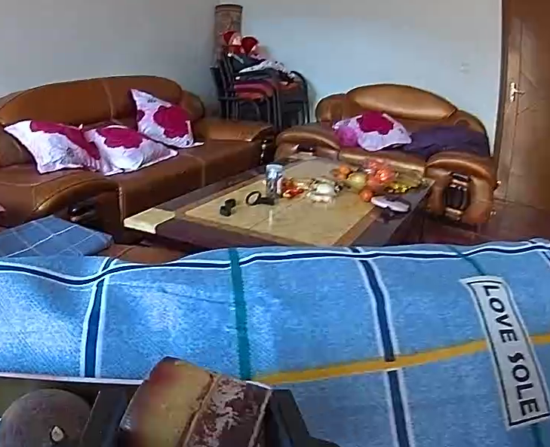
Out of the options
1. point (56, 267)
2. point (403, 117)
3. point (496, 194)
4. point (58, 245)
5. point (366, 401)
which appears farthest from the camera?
point (496, 194)

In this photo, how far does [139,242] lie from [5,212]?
57.4cm

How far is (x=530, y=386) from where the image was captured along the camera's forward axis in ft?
0.733

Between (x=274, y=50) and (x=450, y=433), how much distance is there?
14.138 feet

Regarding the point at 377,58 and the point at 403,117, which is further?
the point at 377,58

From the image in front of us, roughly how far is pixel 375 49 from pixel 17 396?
4.141 metres

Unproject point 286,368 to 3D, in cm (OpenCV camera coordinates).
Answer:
(0.7, 7.3, 22.7)

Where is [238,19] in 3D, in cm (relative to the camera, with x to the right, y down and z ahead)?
(-28.6, -197.8, 418.6)

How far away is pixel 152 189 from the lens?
222.6 cm

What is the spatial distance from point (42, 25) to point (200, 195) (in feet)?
5.900

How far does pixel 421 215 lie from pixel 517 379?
180.6cm

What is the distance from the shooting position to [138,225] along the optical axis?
1.434 meters

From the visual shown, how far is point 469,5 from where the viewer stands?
3.457 m

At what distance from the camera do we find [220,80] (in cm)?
387.9

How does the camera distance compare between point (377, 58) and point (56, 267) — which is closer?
point (56, 267)

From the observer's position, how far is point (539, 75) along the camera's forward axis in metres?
3.419

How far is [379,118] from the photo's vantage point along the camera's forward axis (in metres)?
3.339

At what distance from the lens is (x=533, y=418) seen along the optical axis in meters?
0.211

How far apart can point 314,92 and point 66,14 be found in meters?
2.280

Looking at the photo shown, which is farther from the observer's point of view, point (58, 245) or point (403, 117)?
point (403, 117)

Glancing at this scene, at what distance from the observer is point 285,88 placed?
3783 mm

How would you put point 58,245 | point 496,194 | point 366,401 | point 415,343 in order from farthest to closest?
point 496,194
point 58,245
point 415,343
point 366,401

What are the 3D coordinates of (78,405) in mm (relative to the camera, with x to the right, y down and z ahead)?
(-78, 73, 165)
